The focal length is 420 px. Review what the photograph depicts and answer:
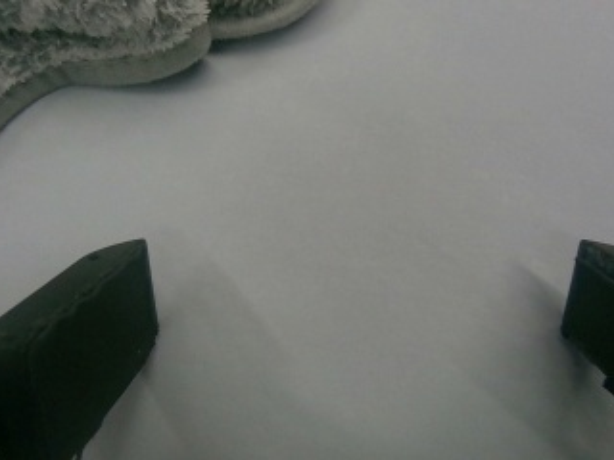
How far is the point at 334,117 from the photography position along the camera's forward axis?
0.138 meters

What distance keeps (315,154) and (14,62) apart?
0.344ft

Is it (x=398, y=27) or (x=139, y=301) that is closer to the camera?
(x=139, y=301)

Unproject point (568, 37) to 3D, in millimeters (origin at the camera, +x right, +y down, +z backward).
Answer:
(97, -71, -149)

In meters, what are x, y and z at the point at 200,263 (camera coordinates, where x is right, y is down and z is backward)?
(-0.030, 0.009, -0.118)

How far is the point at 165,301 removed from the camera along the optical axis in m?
0.107

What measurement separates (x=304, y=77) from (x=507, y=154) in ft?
0.238

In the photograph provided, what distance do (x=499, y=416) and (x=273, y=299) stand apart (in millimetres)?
63

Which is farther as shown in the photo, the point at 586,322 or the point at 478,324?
the point at 478,324

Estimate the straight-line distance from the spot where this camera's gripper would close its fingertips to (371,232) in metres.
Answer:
0.011

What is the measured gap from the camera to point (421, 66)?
0.146 meters

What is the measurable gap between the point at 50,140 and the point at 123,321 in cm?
9.0

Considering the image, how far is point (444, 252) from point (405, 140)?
0.039 m

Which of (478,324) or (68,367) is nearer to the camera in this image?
(68,367)

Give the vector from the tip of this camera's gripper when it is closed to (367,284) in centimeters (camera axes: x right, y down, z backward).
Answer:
(0.4, 0.8, -0.1)

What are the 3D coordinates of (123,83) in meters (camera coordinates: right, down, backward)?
(-0.063, -0.050, -0.144)

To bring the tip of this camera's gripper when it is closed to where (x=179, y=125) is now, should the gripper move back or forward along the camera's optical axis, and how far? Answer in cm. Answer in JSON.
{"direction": "forward", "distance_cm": 2.7}

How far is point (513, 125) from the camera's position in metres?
0.134

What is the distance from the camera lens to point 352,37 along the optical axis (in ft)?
0.501

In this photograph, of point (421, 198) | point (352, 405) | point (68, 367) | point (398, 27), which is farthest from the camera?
point (398, 27)

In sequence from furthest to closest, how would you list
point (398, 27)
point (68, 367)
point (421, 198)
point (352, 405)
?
1. point (398, 27)
2. point (421, 198)
3. point (352, 405)
4. point (68, 367)

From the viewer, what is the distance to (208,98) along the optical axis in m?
0.143

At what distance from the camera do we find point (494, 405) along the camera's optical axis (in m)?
0.099

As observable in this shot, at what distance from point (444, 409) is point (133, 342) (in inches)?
2.84

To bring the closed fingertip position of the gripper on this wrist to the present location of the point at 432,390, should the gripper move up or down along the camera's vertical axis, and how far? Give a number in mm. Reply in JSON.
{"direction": "down", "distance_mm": 33}

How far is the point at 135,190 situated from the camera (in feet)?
0.424

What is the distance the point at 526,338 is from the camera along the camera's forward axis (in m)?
0.104
